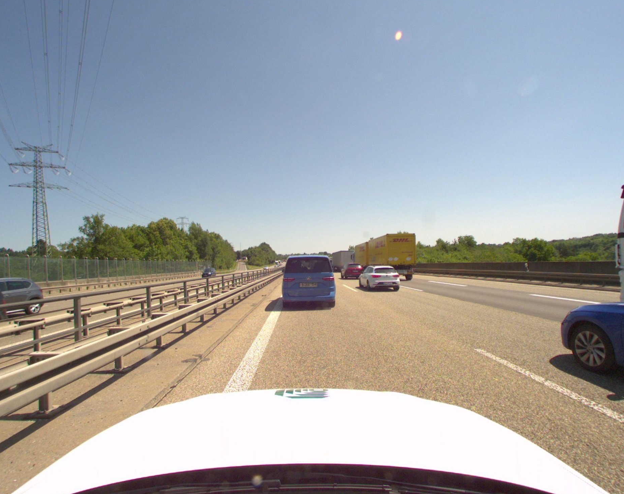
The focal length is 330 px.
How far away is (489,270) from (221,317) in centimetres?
2498

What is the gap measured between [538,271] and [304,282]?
20.4 metres

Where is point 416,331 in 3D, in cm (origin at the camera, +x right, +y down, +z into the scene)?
(228, 183, 721)

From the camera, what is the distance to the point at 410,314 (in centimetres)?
976

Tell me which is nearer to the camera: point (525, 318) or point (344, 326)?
point (344, 326)

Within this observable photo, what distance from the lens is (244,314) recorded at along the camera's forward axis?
964 centimetres

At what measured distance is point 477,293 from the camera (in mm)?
16136

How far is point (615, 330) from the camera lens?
14.1 ft

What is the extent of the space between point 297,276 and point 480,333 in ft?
18.6

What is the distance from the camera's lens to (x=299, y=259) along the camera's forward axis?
36.1 ft

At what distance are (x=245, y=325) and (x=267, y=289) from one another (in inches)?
433

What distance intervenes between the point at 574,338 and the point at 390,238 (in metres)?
24.0

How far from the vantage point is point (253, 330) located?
756 cm

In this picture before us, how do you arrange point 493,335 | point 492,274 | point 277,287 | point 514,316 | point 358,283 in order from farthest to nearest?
point 492,274 → point 358,283 → point 277,287 → point 514,316 → point 493,335

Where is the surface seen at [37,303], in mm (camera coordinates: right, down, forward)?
(-3556, 711, 4046)

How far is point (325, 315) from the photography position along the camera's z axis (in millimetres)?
9709

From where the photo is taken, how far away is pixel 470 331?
23.8 ft

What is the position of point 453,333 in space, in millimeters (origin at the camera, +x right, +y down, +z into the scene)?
(3036, 1835, 7146)

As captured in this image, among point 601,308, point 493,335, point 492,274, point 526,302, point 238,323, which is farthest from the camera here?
point 492,274

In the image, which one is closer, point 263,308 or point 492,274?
point 263,308

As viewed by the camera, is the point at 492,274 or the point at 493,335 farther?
the point at 492,274

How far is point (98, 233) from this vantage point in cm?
7421

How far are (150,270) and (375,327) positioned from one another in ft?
171
